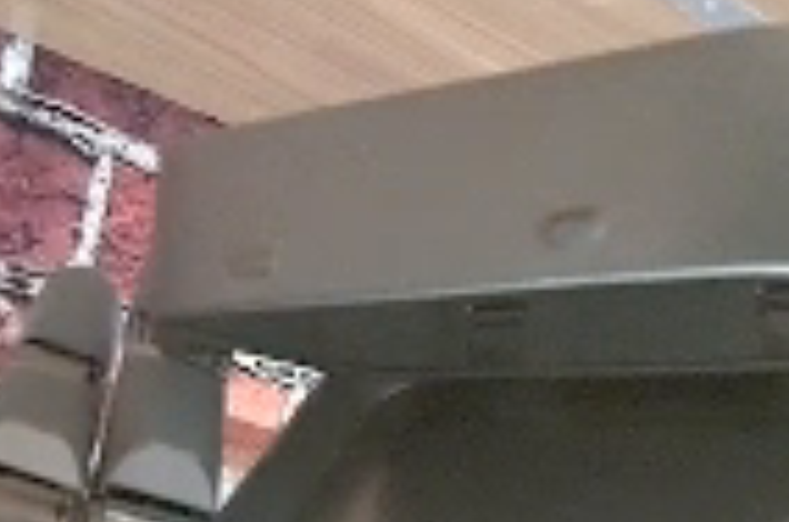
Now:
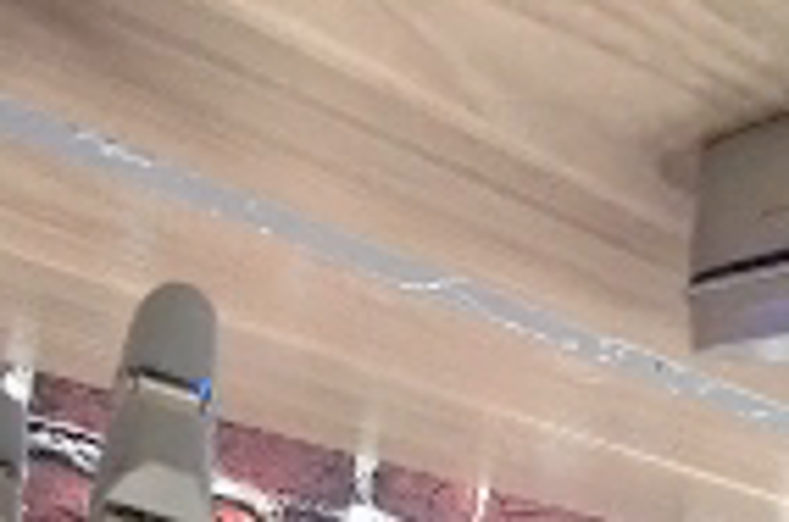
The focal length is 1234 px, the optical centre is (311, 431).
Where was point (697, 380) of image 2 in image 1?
out of view
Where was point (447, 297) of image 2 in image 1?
out of view
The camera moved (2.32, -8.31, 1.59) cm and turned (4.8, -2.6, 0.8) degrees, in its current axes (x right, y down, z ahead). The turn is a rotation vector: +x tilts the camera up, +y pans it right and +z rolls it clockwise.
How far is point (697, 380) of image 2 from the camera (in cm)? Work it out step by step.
In image 1: out of view, so can't triangulate
Depth ≈ 38.1 cm
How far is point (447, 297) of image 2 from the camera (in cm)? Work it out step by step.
In image 1: out of view, so can't triangulate
Depth ≈ 32.7 cm
